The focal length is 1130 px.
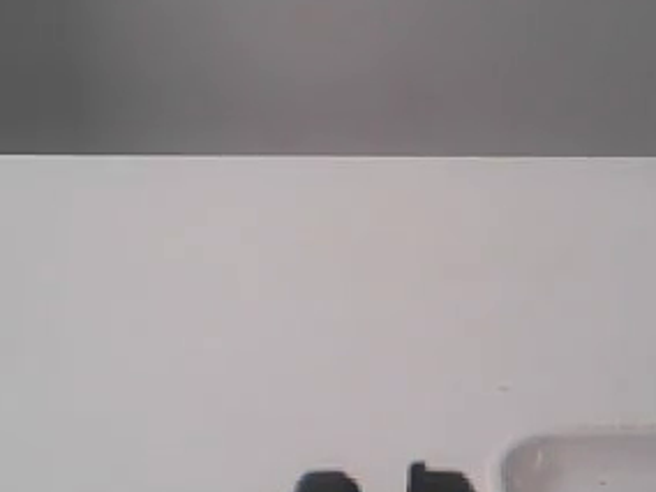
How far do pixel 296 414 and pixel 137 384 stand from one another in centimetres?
6.8

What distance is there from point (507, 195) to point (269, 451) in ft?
0.796

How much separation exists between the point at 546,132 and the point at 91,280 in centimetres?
52.3

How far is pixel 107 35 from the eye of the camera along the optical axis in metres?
0.923

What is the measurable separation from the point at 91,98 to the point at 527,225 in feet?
1.619

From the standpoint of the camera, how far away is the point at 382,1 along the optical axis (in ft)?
2.954

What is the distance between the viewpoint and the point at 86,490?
39.9 cm

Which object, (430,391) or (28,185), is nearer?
(430,391)

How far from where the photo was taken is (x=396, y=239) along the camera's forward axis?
1.828ft

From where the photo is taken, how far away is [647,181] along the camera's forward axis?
0.612 meters

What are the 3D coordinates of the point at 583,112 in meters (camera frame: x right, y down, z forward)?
(0.212, -0.111, 0.938)

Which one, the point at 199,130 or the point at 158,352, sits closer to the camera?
the point at 158,352

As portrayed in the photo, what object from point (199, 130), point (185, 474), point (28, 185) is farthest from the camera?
point (199, 130)

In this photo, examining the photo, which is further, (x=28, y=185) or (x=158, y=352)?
(x=28, y=185)

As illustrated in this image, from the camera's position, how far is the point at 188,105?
0.945 metres

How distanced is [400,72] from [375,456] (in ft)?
1.865

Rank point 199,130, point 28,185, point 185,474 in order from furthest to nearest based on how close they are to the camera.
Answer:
point 199,130, point 28,185, point 185,474

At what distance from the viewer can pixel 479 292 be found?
20.15 inches

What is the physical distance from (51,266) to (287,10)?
426 mm

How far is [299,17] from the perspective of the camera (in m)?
0.909

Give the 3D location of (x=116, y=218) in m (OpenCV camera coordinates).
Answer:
(-0.108, -0.014, 0.583)

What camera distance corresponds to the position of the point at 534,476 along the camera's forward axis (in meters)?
0.395

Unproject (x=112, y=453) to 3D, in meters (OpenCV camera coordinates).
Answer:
(-0.078, 0.076, 0.417)
